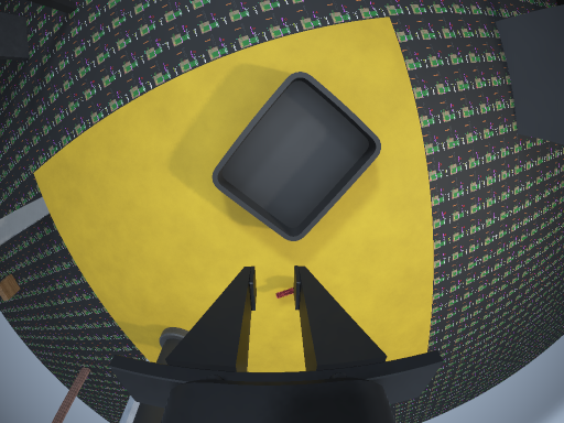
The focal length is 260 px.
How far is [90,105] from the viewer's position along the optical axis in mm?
1079

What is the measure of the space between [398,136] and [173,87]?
1.017 ft

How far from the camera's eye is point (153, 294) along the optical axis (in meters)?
0.411

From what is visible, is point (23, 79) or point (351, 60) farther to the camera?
point (23, 79)

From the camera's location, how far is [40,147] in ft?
3.735

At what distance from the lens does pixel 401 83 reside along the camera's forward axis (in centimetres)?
28.9

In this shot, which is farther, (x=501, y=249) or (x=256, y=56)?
(x=501, y=249)

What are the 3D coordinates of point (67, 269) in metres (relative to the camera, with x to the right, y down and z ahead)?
(-1.690, 0.456, 1.482)

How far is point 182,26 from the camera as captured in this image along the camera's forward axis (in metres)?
0.965

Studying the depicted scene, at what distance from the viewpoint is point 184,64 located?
1040 mm

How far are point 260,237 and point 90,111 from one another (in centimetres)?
141.7

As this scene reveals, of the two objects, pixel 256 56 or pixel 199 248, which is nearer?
pixel 256 56

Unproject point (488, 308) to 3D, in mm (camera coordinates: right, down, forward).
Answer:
(1890, 892, 1680)

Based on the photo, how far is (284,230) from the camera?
0.338m

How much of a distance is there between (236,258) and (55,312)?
8.868 feet

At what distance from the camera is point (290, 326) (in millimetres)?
435

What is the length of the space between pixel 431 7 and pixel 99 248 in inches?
67.62
